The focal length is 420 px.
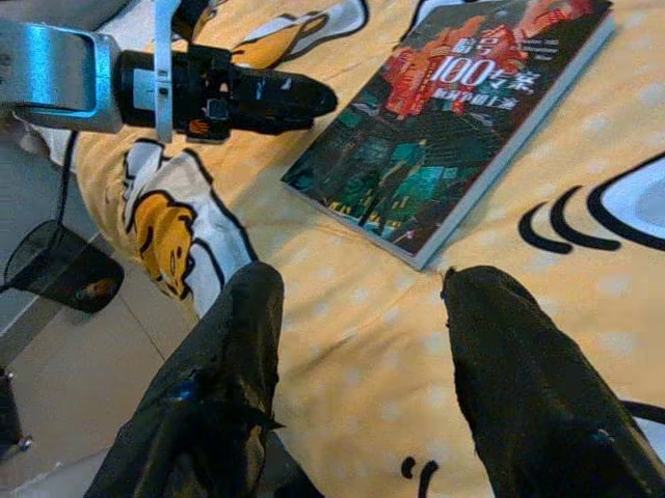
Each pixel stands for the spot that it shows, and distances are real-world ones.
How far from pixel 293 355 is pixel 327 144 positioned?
0.156 meters

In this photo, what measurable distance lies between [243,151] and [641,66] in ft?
0.948

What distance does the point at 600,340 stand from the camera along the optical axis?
16.5 cm

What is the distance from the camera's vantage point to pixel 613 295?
0.170 meters

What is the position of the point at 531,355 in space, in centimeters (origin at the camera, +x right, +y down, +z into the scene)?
(3.2, 1.7, 6.7)

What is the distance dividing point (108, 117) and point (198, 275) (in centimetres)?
14.8

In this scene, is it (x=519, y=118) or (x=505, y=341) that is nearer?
(x=505, y=341)

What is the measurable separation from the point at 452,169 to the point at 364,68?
0.496 feet

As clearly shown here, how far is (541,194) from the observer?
0.208 metres

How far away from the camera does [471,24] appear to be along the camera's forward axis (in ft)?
0.994

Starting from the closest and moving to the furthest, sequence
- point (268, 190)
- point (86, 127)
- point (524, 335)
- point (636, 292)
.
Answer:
point (524, 335)
point (636, 292)
point (86, 127)
point (268, 190)

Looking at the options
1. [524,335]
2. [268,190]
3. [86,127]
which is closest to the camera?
[524,335]

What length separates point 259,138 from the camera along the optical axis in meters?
0.376

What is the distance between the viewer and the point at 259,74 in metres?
0.275

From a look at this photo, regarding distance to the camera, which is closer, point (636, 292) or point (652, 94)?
point (636, 292)

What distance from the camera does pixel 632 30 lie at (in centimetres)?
23.2

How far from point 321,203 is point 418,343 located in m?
0.122

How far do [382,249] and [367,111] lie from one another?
12.3cm

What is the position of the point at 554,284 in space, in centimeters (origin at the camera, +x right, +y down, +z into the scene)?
(9.9, 1.7, 18.4)

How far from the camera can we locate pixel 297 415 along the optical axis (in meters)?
0.247

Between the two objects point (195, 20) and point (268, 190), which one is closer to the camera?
point (195, 20)

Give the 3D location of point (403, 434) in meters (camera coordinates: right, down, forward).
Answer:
(0.035, 0.088, 0.197)

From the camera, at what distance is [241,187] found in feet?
1.158
